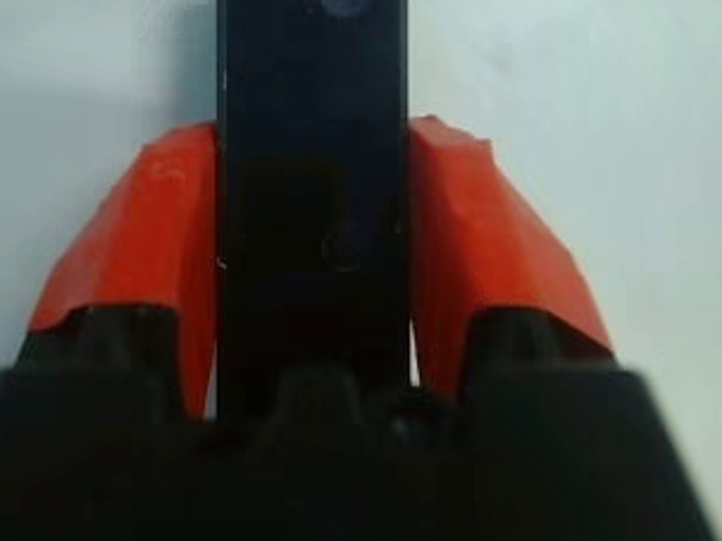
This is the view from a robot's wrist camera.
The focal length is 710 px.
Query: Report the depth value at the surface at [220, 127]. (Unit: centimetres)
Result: About 10.3 cm.
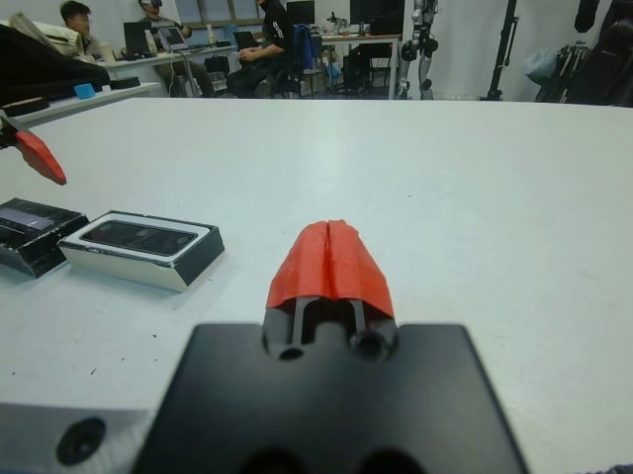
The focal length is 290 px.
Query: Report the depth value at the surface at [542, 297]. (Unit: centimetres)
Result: About 16.7 cm.
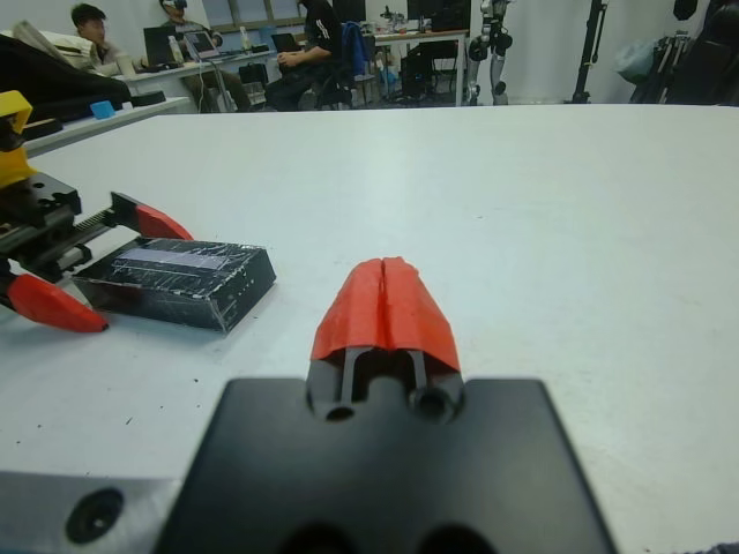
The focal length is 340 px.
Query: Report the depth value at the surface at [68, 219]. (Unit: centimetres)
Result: About 22.7 cm.
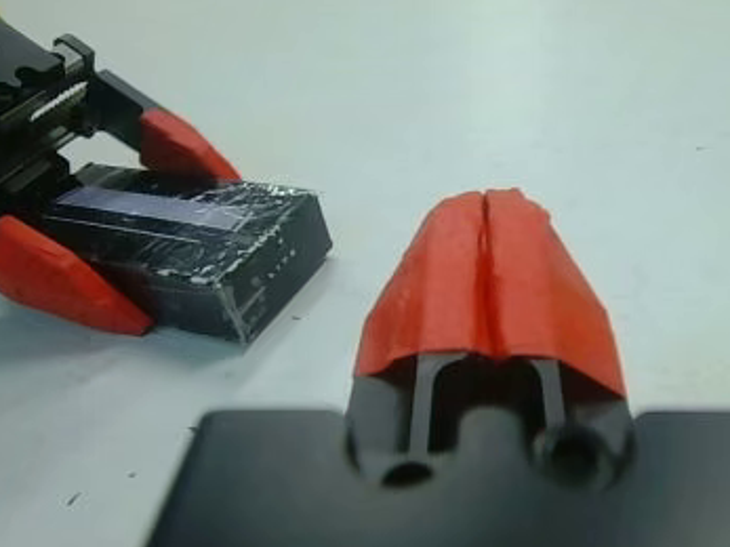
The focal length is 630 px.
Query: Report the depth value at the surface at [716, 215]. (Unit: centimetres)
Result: About 21.8 cm.
